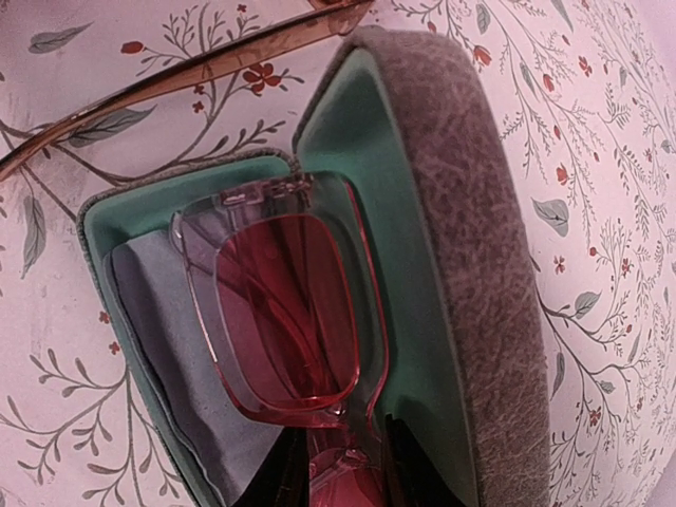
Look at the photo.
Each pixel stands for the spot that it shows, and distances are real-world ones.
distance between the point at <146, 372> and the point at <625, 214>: 29 centimeters
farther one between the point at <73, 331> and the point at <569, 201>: the point at <569, 201>
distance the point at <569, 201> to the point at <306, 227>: 16 centimeters
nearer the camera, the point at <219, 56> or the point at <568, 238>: the point at <219, 56>
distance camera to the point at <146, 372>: 9 centimeters
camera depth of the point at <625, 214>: 20 centimeters
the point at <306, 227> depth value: 9 centimeters
